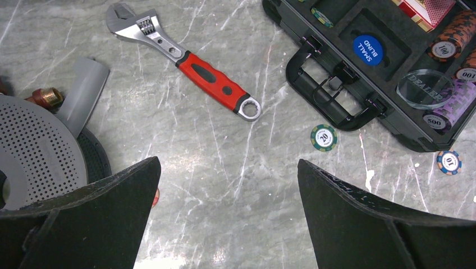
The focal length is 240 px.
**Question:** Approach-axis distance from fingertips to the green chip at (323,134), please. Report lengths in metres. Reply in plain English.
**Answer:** 0.146 m.

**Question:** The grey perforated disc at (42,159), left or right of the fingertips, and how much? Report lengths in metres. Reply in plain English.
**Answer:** 0.193 m to the left.

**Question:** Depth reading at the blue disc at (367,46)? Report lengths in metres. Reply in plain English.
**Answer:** Looks like 0.344 m.

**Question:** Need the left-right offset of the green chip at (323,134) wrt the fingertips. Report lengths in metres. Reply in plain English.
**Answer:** 0.130 m to the right, more or less.

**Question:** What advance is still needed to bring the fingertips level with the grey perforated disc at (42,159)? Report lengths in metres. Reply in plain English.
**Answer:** 0.053 m from the fingertips.

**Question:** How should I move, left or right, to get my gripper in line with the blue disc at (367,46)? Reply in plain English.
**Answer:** Right for the blue disc at (367,46).

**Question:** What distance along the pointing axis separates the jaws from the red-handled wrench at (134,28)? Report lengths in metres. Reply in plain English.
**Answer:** Estimated 0.242 m.

